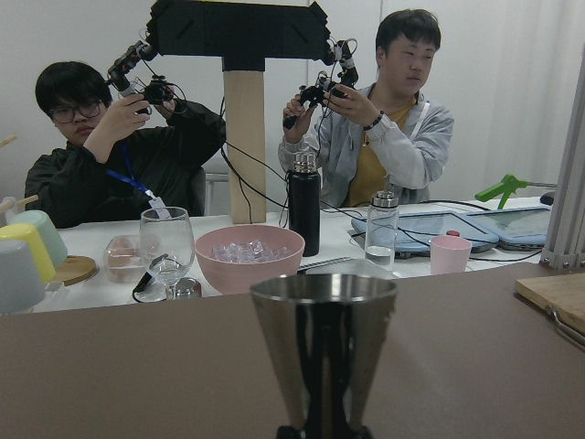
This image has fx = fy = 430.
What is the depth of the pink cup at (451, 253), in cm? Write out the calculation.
Physical span ≈ 6.8 cm
Edge pixels: (431, 254), (469, 253)
Apparent span = √((469 − 431)² + (254 − 253)²) = 38 px
Distance = focal length × physical span / apparent span = 430 × 6.8 / 38 = 76.9 cm
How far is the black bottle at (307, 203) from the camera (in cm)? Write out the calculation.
Physical span ≈ 6.5 cm
Edge pixels: (289, 203), (319, 203)
Apparent span = 319 − 289 = 30 px
Distance = focal length × physical span / apparent span = 430 × 6.5 / 30 = 93.2 cm
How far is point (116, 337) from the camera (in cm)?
46.3
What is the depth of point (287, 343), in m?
0.125
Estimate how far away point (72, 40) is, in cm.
205.1
